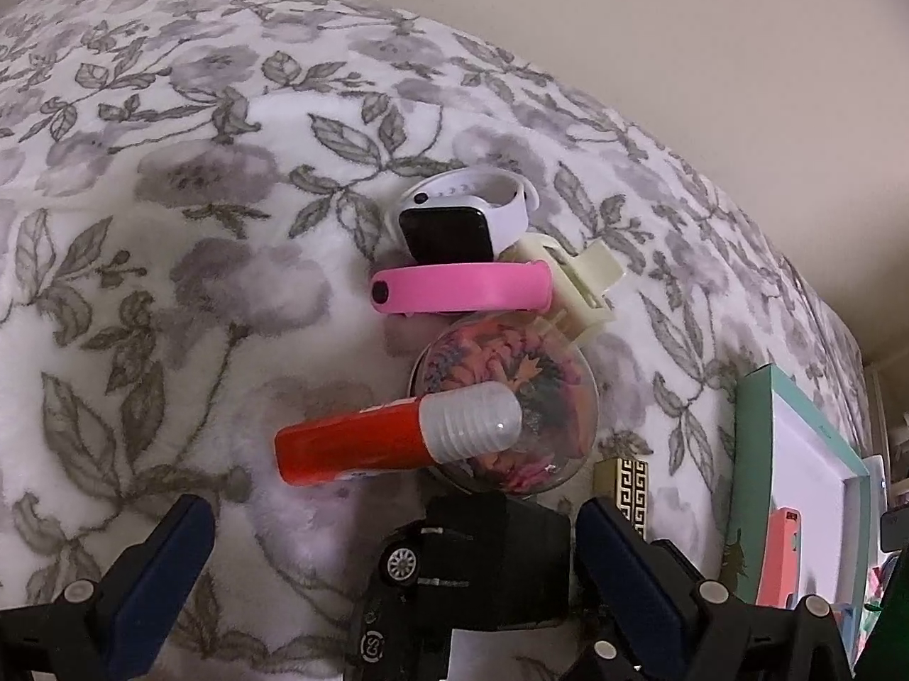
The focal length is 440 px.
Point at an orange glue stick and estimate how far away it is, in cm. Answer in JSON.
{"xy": [470, 421], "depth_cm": 10.7}
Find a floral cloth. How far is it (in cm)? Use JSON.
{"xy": [108, 242], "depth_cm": 15.6}
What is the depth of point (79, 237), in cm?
15.3
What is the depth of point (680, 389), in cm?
19.8
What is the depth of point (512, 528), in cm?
10.4
